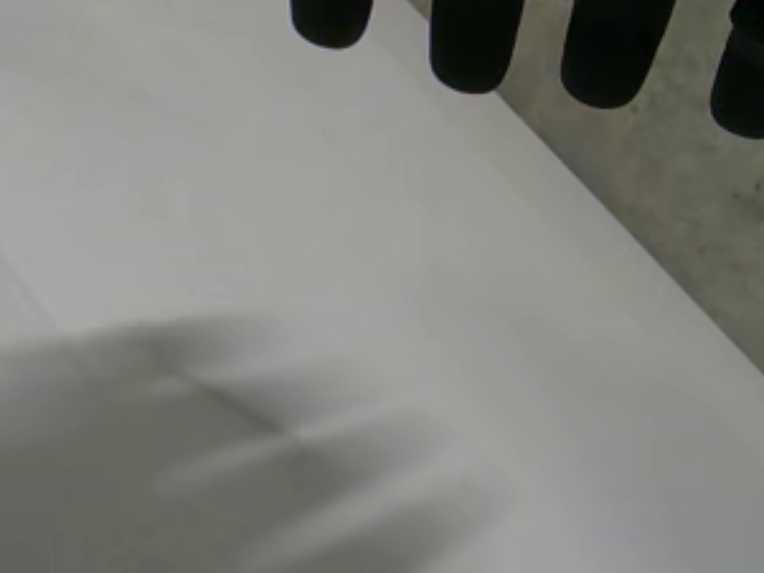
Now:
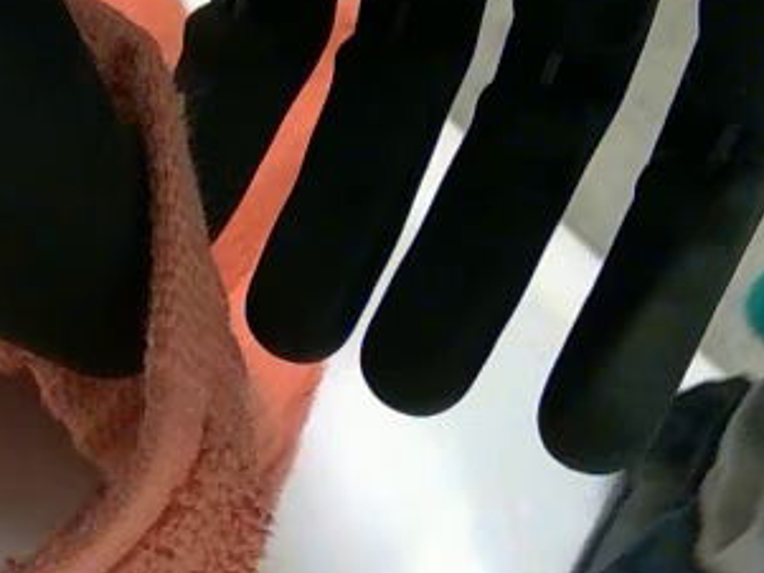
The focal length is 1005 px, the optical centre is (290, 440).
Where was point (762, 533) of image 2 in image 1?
out of view
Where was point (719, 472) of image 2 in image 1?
out of view
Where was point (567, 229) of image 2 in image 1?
out of view
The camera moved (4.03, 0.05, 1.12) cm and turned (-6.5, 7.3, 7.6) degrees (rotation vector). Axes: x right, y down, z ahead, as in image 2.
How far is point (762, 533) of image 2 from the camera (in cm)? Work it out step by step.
Same point in image 1: out of view, so can't triangulate
Depth by eye ≈ 25.3 cm
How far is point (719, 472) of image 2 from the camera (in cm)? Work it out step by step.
Same point in image 1: out of view, so can't triangulate
Depth by eye ≈ 30.3 cm
